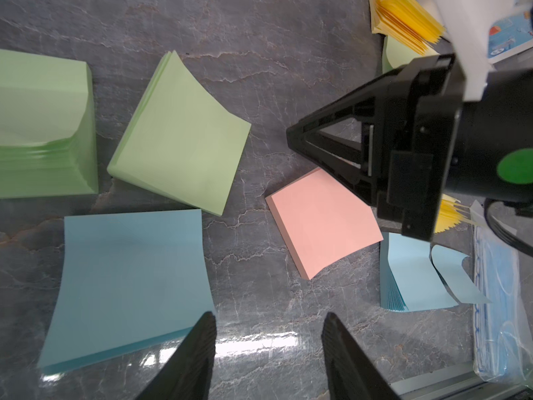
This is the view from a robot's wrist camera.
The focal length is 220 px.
Q1. The pink page @ (325, 221) stays where it is. Does the green page @ (179, 150) need to move up or down in the image to get there?
A1. Down

Q2. Using the wrist camera's axes, express the position of the green page @ (179, 150) relative to the blue page @ (135, 272) as left/right, up/down and forward/back distances.
A2. Right 2.0 centimetres, then up 7.0 centimetres, then forward 1.6 centimetres

Q3. In the picture, would the pink page @ (325, 221) be moved right or left to get to the green page @ (179, 150)?
A3. Left

Q4. Is the green page @ (179, 150) narrow enough to fit between gripper fingers opened all the way to 4 centimetres?
A4. No

Q5. Hey, can you tell me whether the blue page @ (135, 272) is closer to the camera or farther from it than the pink page @ (325, 221)?
A5. Closer

